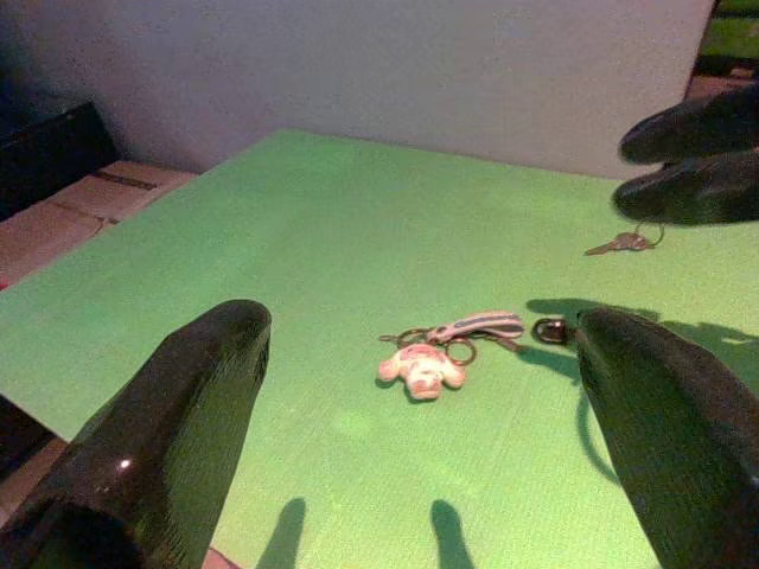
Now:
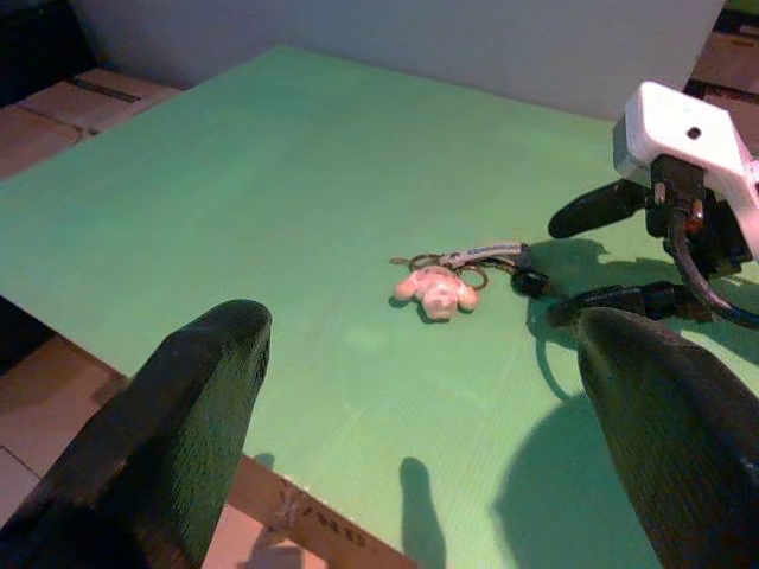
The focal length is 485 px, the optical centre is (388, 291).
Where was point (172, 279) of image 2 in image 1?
hidden
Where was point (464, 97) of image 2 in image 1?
[454, 165]
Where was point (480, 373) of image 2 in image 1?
[468, 456]
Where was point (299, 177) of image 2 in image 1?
[292, 257]
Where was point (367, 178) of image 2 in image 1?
[357, 254]
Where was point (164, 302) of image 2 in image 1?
hidden
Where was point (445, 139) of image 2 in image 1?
[435, 208]
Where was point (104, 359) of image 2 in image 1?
hidden
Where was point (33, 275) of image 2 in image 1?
[36, 373]
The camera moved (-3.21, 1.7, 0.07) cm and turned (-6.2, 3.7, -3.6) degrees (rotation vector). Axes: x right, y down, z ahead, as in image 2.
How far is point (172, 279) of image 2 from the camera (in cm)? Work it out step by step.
In image 1: hidden, so can't triangulate
Depth by eye ≈ 33.5 cm
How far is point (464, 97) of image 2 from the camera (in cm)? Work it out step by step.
In image 1: (454, 165)
Lens distortion: small
With the camera's turn undone = (454, 165) rotated by (6.2, -3.7, 3.6) degrees = (434, 112)
Shift in x = 434 - 464 = -30 px
Pixels from centre = 434 - 388 = 46 px
Depth = (focal length × move right - pixels from centre × move ahead) / shift = (485 × (-3.21) - 46 × 0.07) / (-30) = (-1556.85 - 3.22) / (-30) = -1560.07 / (-30) = 52.0 cm
